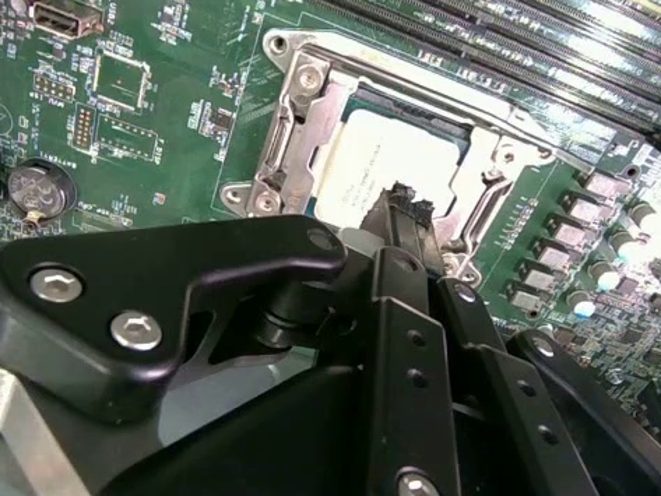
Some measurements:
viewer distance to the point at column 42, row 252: 7.7 cm.
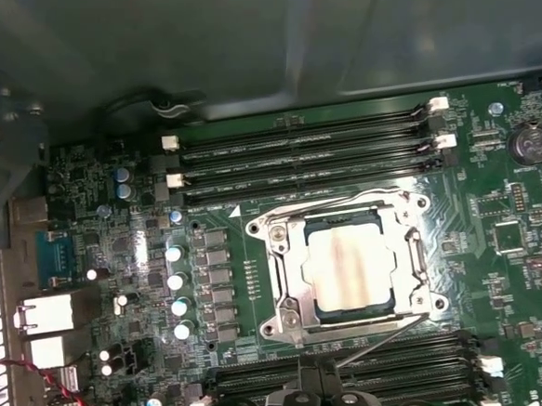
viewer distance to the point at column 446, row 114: 20.9 cm.
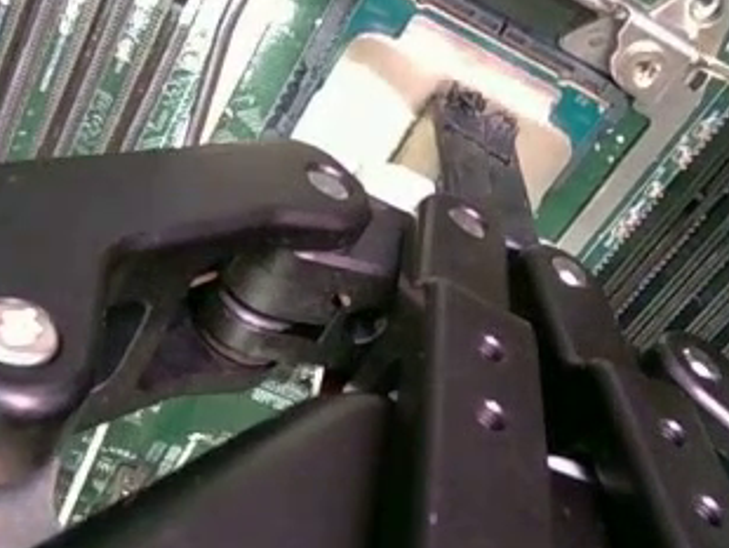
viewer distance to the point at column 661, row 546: 8.0 cm.
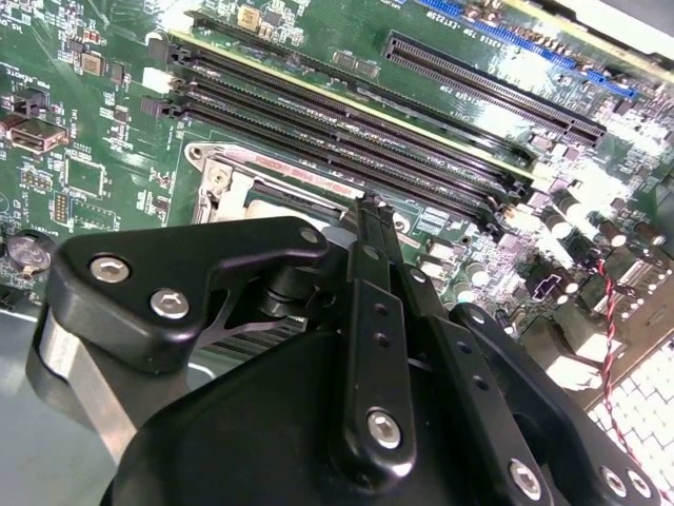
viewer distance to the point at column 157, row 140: 17.4 cm.
